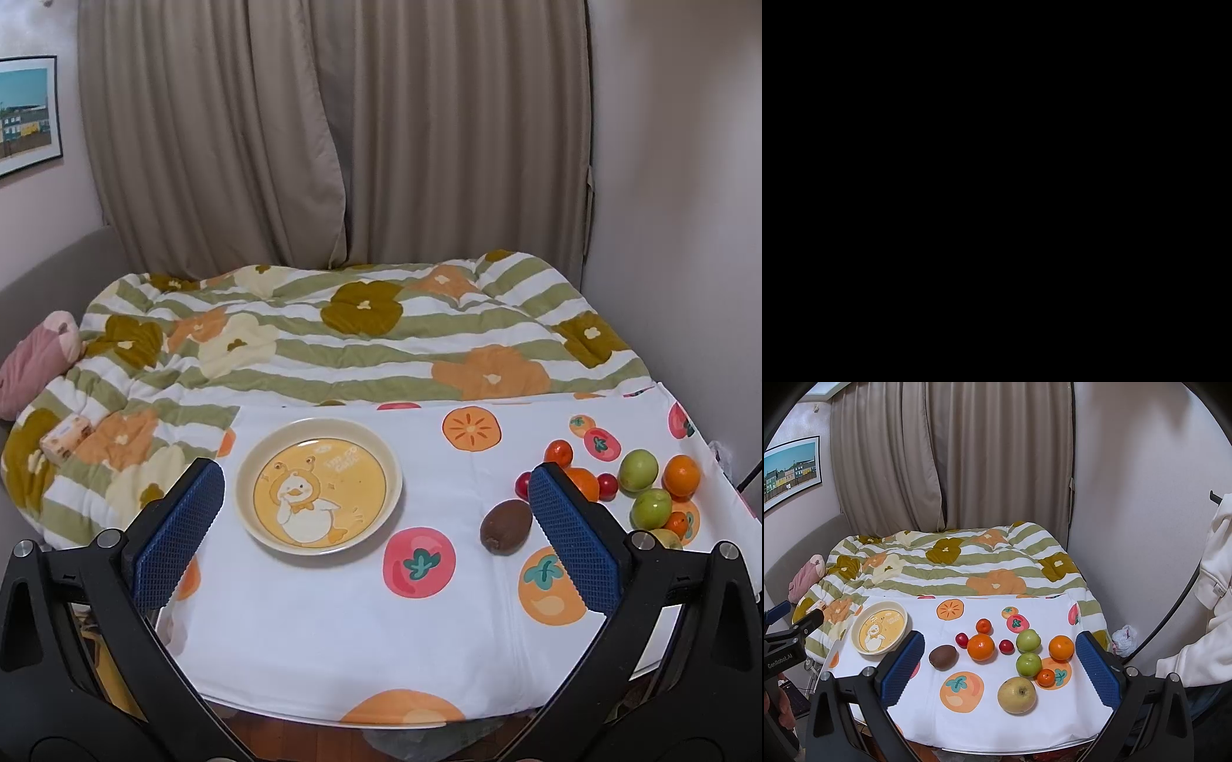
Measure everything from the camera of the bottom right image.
Let me know the depth of the striped flowered quilt located at (950, 563).
~40.1 inches
Let me know the depth of the yellow duck plate located at (879, 627).
~17.0 inches
Let me know the depth of the yellow pear located at (1017, 695).
~10.2 inches
Let me know the depth of the brown kiwi located at (943, 656).
~13.7 inches
